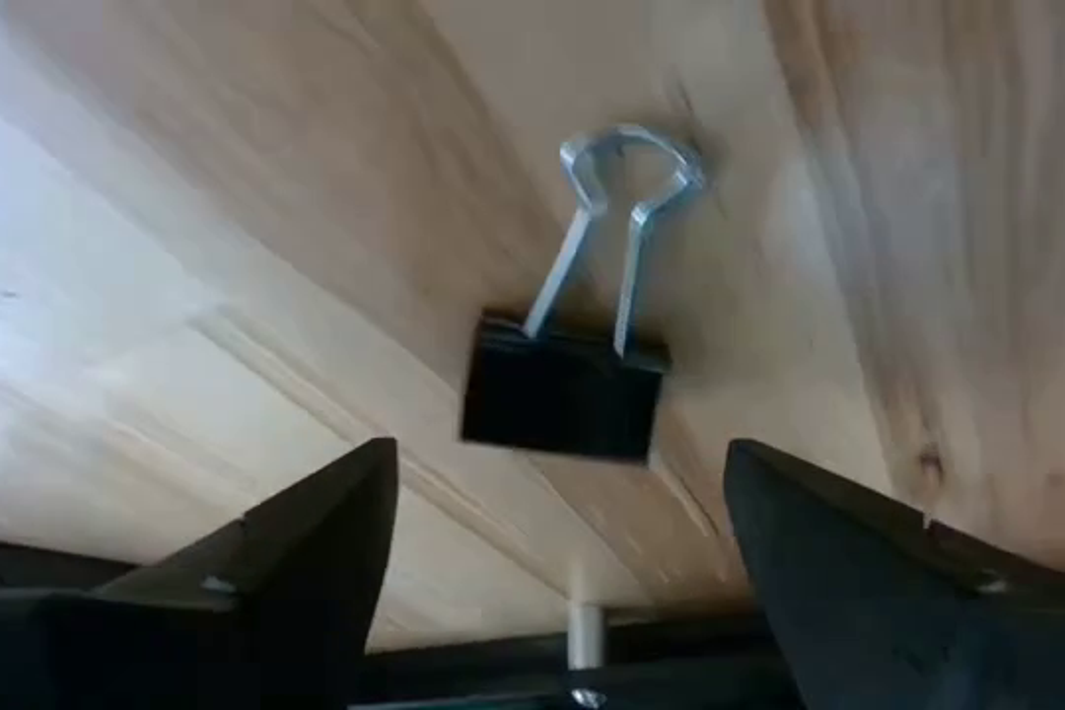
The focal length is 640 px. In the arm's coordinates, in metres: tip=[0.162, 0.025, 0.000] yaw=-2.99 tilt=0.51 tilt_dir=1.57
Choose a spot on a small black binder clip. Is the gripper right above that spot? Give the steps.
Small black binder clip: at (561, 403)
Going straight down, the gripper lands at: (578, 401)
Gap right in the picture ~ -0.002 m
Gap up in the picture ~ -0.001 m
Picture right, in the arm's axes = (cos(yaw), sin(yaw)) = (cos(-2.99), sin(-2.99)) = (-0.989, -0.151)
Picture up, in the arm's axes = (-sin(yaw), cos(yaw)) = (0.151, -0.989)
Move = gap right * picture right + gap up * picture up = -0.002 * (-0.989, -0.151) + (-0.001) * (0.151, -0.989) = (0.002, 0.001) m
New position = tip + move = (0.162, 0.025) + (0.002, 0.001) = (0.164, 0.026) m
Length of the move = sqrt(0.002**2 + 0.001**2) = 0.002 m
Lined up (within 0.02 m)? 0.002 < 0.02, so yes
